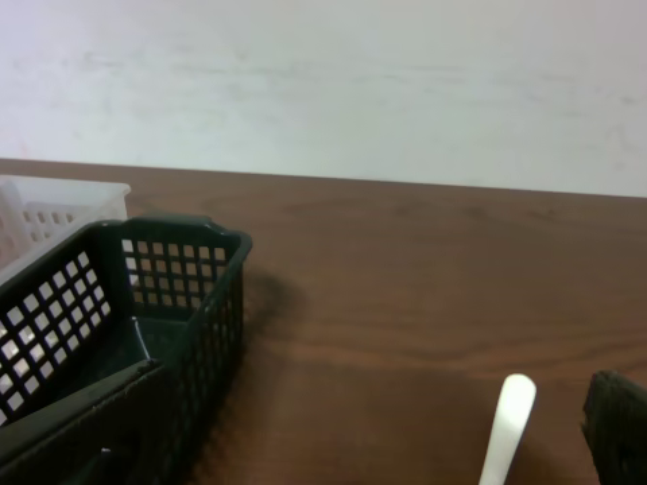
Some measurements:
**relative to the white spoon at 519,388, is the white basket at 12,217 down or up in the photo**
up

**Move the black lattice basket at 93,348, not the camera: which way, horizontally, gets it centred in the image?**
right

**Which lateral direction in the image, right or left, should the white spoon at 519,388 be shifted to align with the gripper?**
left

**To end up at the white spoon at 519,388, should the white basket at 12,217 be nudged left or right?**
right

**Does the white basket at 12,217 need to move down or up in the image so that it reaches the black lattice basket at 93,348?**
down

